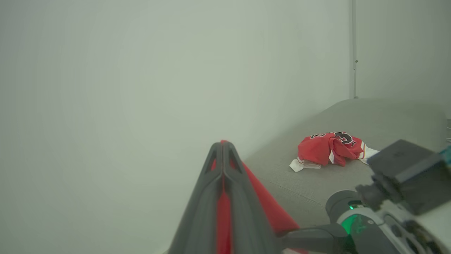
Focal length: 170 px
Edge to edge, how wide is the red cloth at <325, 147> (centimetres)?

8.8 centimetres

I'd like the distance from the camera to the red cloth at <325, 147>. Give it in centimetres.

50.5 centimetres

